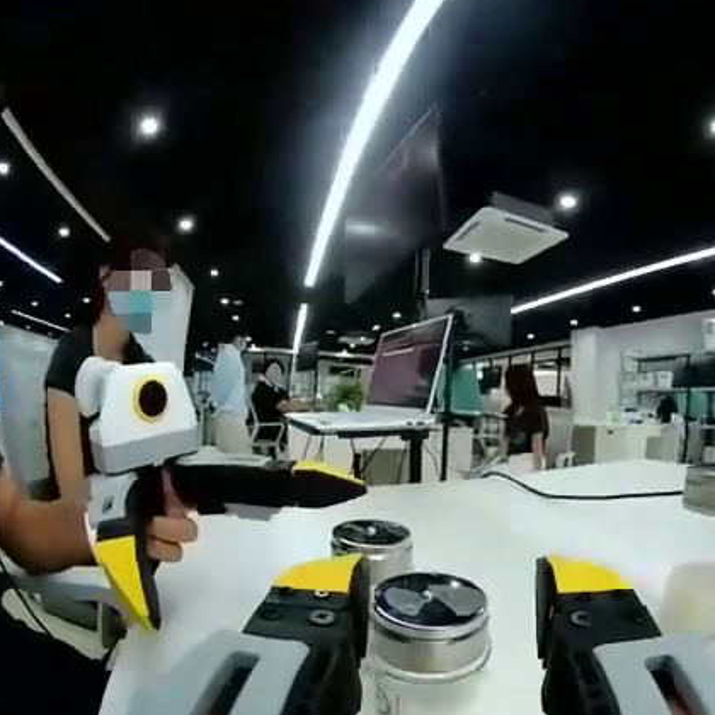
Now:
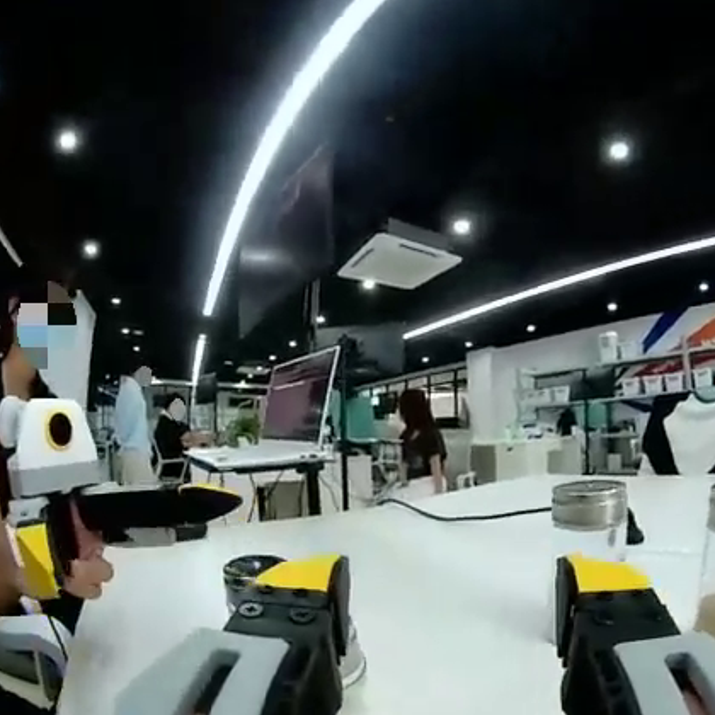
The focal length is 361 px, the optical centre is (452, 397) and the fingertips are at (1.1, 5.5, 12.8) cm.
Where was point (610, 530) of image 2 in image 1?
out of view
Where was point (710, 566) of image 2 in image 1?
out of view
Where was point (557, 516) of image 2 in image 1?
[689, 497]
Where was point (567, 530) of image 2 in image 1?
[697, 513]
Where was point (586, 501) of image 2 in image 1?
out of view
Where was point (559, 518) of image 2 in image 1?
[690, 499]
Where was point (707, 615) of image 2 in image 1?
out of view
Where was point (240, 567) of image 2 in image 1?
[350, 531]
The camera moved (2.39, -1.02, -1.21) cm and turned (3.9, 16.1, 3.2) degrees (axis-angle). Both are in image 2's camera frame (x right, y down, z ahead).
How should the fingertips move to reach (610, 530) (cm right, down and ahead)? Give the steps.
Match in image 1: out of view, so can't triangulate
Depth ≈ 20.4 cm
Right of the camera ≈ 10.1 cm
Down from the camera ≈ 8.5 cm
From the fingertips = (right, down, depth) − fingertips = (10.1, 8.5, 20.4) − (1.1, 5.5, 12.8) = (9.0, 3.0, 7.6) cm
If I closed now, would that point be between the fingertips? no
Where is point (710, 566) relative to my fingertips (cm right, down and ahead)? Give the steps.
Match in image 1: out of view, so can't triangulate
Depth ≈ 15.5 cm
Right of the camera ≈ 15.3 cm
Down from the camera ≈ 10.0 cm
From the fingertips = (right, down, depth) − fingertips = (15.3, 10.0, 15.5) − (1.1, 5.5, 12.8) = (14.2, 4.5, 2.7) cm
If I closed now, would that point be between the fingertips? no
